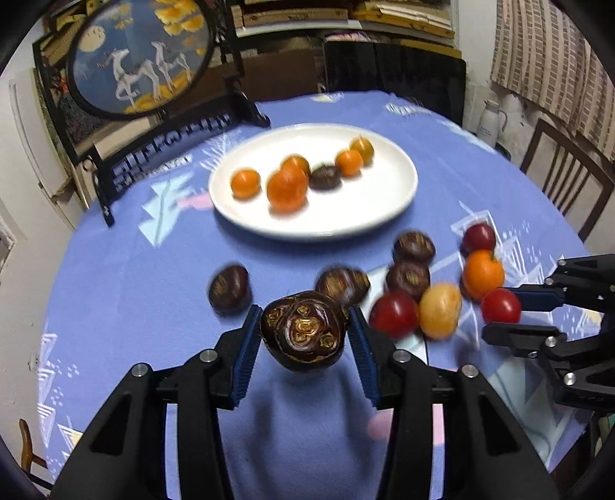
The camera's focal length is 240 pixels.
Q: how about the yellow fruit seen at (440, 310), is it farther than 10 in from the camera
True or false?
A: False
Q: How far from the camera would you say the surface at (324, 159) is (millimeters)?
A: 325
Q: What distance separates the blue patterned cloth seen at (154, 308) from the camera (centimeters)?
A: 19.9
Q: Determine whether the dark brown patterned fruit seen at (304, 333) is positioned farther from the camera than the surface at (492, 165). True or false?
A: False
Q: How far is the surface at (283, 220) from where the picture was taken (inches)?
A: 9.7
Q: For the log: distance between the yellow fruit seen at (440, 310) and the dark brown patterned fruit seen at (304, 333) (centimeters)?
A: 10.6
